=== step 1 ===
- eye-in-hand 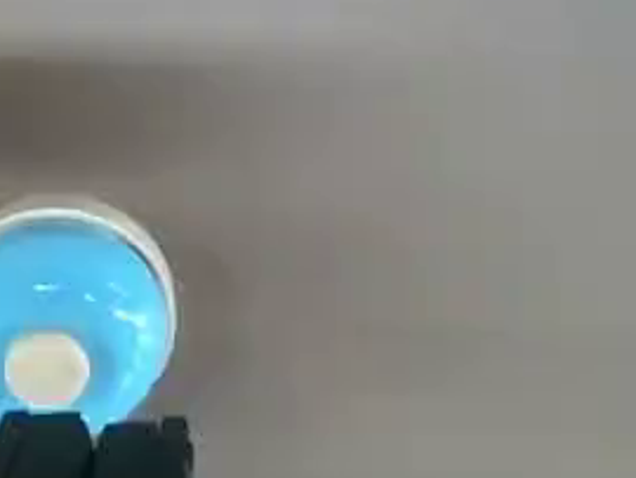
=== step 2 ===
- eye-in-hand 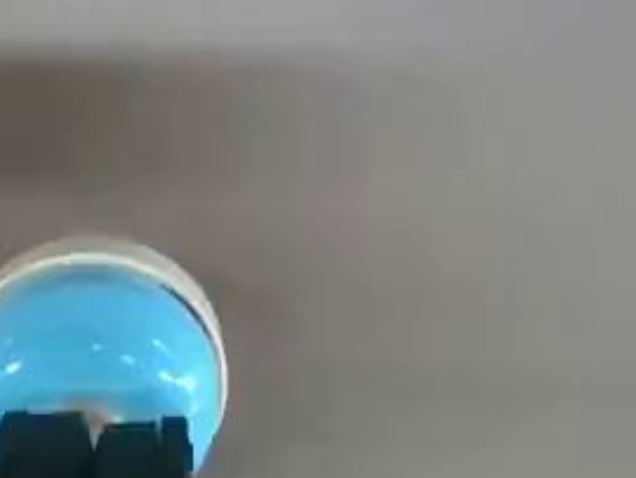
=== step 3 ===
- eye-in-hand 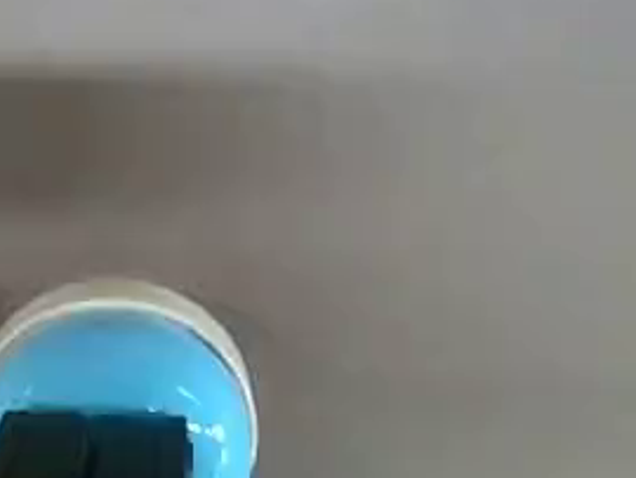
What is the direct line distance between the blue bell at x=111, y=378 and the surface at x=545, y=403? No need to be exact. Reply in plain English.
Between the blue bell at x=111, y=378 and the surface at x=545, y=403, the distance is 102 millimeters.

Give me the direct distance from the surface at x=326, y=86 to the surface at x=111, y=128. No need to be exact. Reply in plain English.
The Euclidean distance from the surface at x=326, y=86 to the surface at x=111, y=128 measures 45 millimeters.

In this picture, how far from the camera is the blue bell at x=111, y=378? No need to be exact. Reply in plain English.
The blue bell at x=111, y=378 lies at roughly 172 millimeters from the camera.

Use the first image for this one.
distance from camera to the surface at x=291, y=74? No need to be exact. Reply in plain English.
From the lens, the surface at x=291, y=74 is about 237 millimeters away.

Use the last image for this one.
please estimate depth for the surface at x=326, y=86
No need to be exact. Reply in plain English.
The camera is separated from the surface at x=326, y=86 by 191 millimeters.

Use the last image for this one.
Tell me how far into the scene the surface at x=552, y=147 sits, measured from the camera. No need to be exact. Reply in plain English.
Looking through the camera, the surface at x=552, y=147 is about 204 millimeters away.

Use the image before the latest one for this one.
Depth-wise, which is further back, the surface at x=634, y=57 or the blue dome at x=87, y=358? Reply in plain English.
Of the pair the surface at x=634, y=57 and the blue dome at x=87, y=358, the one farther out is the surface at x=634, y=57.

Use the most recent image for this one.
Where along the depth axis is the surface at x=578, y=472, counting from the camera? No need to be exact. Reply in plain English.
In camera coordinates, the surface at x=578, y=472 has a depth of 226 millimeters.

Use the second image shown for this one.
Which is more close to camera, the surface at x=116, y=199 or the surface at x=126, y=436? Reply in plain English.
Comparing the surface at x=116, y=199 with the surface at x=126, y=436, the nearer to the camera is the surface at x=126, y=436.

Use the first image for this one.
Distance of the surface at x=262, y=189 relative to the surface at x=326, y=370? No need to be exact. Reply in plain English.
Taking depth into account, the surface at x=326, y=370 and the surface at x=262, y=189 are 56 millimeters apart.

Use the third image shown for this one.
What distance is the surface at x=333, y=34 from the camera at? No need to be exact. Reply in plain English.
The surface at x=333, y=34 appears at a camera distance of 188 millimeters.

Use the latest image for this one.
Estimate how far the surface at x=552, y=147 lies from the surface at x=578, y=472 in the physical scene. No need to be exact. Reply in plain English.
distance from the surface at x=578, y=472 to the surface at x=552, y=147 is roughly 77 millimeters

